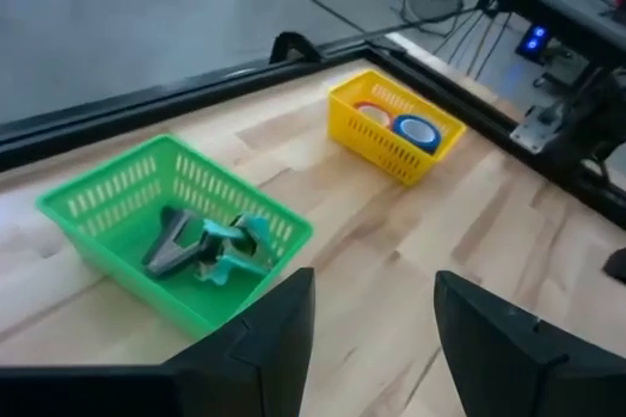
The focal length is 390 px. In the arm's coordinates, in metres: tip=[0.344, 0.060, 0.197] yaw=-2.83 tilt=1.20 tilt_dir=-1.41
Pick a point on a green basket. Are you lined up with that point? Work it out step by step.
Green basket: at (175, 227)
Spot straight below the gripper: below the picture
Offset right in the picture ≈ -0.097 m
Offset up in the picture ≈ 0.182 m
Picture right, in the arm's axes = (cos(yaw), sin(yaw)) = (cos(-2.83), sin(-2.83)) = (-0.952, -0.307)
Picture up, in the arm's axes = (-sin(yaw), cos(yaw)) = (0.307, -0.952)
Move = offset right × picture right + offset up × picture up = -0.097 × (-0.952, -0.307) + 0.182 × (0.307, -0.952) = (0.148, -0.143) m
Goal = tip + move = (0.344, 0.060) + (0.148, -0.143) = (0.492, -0.083) m
Distance to move = √(0.148² + (-0.143)²) = 0.206 m
Lined up (within 0.02 m)? 0.206 ≥ 0.02, so no
